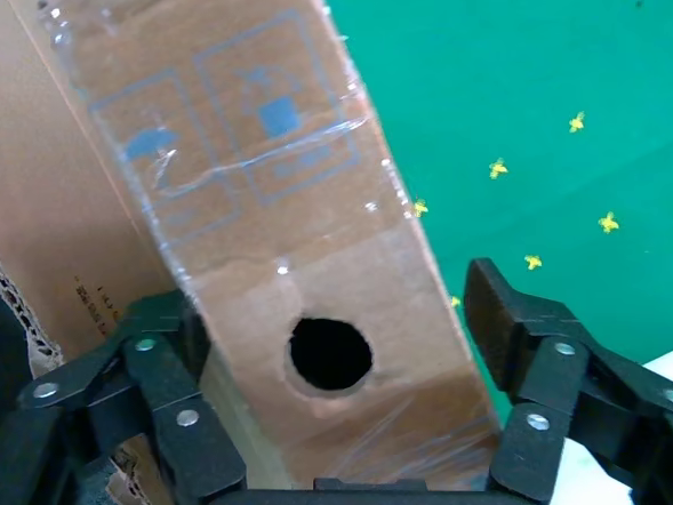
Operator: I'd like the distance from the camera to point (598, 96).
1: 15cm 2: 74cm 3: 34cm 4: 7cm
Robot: 3
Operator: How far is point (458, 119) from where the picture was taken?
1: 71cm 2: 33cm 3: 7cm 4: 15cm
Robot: 2
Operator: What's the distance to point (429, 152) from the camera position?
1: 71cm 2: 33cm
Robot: 2
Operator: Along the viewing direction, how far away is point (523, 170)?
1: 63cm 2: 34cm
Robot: 2
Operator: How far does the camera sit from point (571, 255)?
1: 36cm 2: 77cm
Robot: 1
